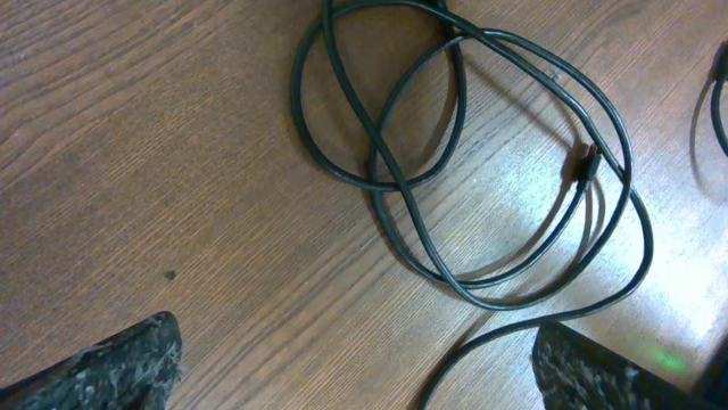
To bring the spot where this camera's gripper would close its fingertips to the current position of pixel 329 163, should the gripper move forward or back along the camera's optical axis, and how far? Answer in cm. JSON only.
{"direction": "forward", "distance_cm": 11.5}

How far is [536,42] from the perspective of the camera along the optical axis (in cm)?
26.4

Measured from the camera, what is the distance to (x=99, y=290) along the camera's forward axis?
0.603 ft

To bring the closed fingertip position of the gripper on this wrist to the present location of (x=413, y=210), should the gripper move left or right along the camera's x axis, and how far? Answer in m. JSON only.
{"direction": "right", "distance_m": 0.030}

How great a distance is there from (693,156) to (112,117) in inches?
17.39

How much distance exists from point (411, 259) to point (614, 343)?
0.208 metres

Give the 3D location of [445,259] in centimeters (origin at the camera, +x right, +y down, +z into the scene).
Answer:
(5.4, 3.6, 24.7)

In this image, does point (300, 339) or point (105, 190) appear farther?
point (300, 339)

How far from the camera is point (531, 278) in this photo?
0.272 m

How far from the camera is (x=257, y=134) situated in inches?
8.08

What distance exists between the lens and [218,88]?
0.198 metres

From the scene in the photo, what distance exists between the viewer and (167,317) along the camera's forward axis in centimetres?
8.9

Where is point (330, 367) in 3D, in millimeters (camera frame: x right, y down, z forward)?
(-21, 98, 224)

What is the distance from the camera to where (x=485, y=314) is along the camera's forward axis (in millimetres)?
260

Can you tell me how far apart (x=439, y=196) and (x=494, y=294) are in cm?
8.3

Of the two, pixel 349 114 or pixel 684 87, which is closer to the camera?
pixel 349 114

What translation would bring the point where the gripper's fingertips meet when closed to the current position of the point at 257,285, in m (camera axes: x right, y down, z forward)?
(-0.060, 0.011, 0.113)

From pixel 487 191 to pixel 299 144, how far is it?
13.2 centimetres

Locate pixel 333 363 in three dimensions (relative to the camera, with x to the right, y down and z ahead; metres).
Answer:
(-0.019, 0.097, 0.225)

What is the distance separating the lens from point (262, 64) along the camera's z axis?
0.670ft

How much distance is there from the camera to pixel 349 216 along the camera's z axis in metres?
0.224

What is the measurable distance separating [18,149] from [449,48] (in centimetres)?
24.1

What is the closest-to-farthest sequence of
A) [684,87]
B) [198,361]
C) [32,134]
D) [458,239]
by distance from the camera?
[32,134], [198,361], [458,239], [684,87]

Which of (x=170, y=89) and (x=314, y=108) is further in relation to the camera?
(x=314, y=108)

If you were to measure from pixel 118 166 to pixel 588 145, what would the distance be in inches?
12.38

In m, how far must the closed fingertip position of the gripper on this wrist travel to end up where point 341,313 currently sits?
0.135

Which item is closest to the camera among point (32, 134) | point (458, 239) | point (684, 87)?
point (32, 134)
